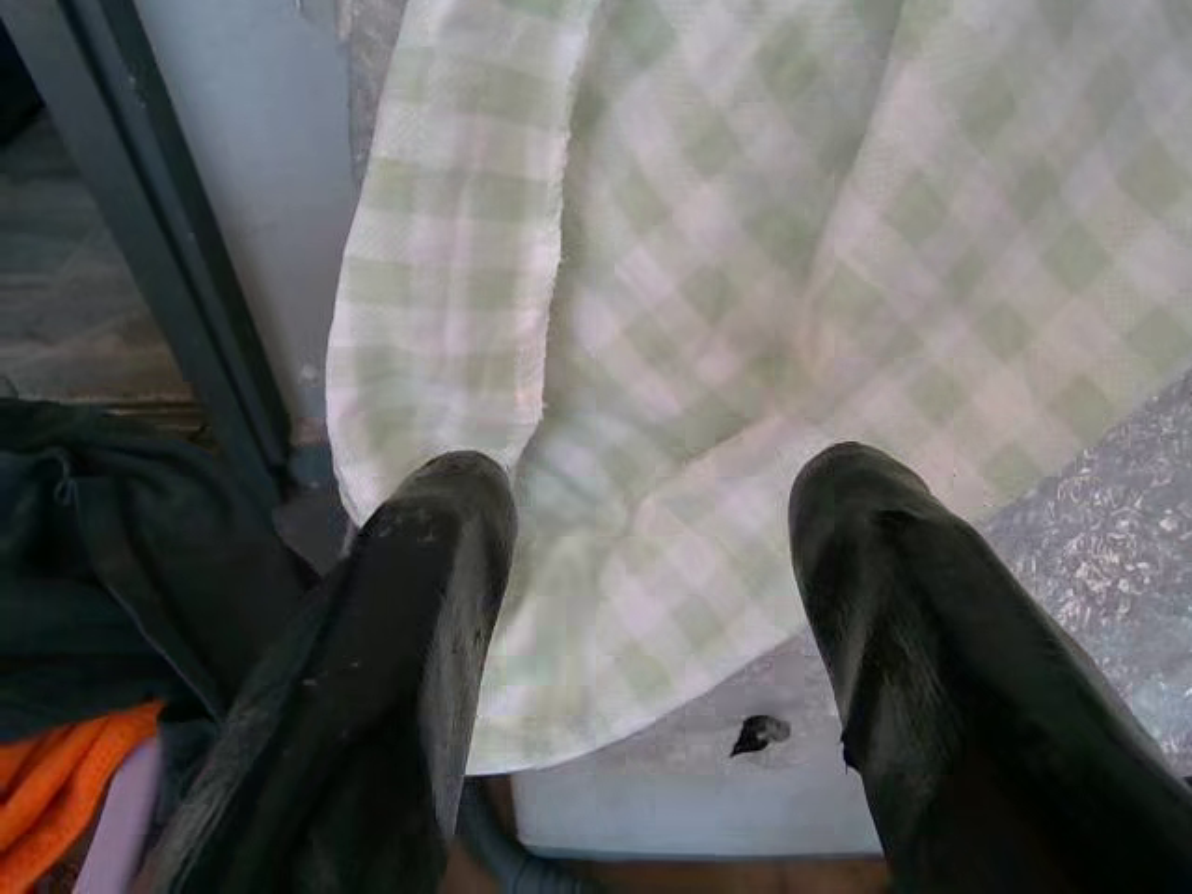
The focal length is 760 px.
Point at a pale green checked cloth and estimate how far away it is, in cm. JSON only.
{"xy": [677, 246], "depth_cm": 18.1}
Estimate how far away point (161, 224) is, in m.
0.704
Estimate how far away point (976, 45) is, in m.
0.151
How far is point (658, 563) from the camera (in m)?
0.199
